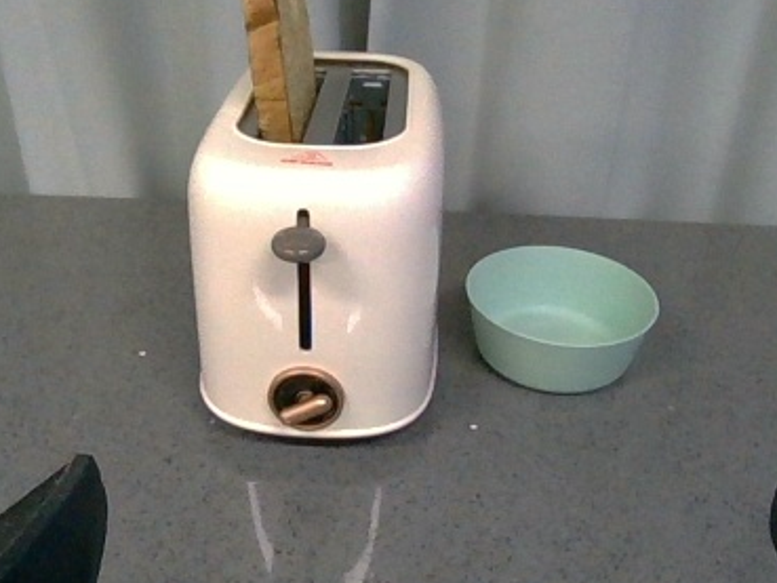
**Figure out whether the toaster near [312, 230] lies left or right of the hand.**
Left.

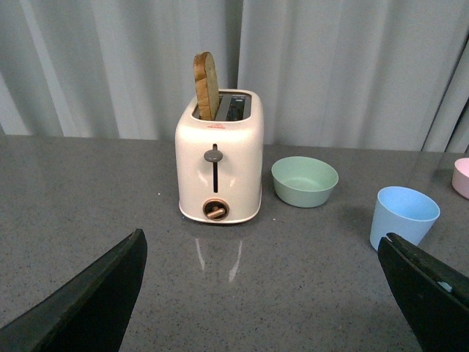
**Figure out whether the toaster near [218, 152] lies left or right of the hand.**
Left.

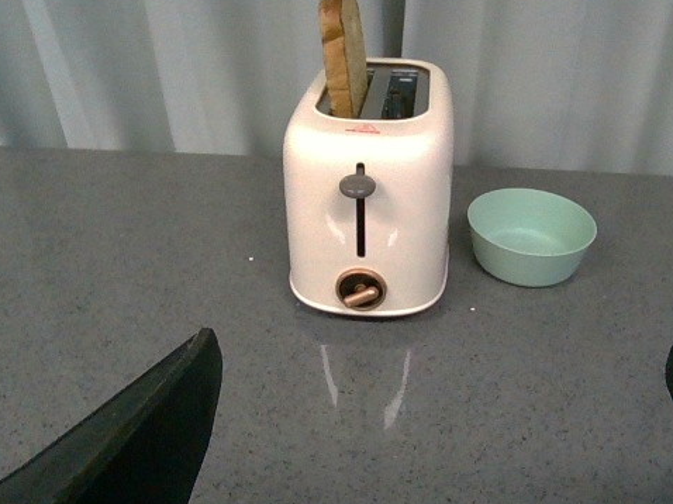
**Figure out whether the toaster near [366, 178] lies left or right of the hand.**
Left.

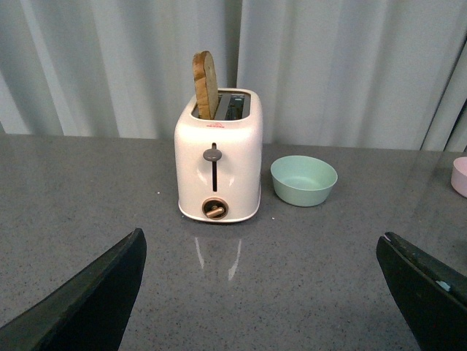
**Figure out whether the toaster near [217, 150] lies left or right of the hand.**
Left.

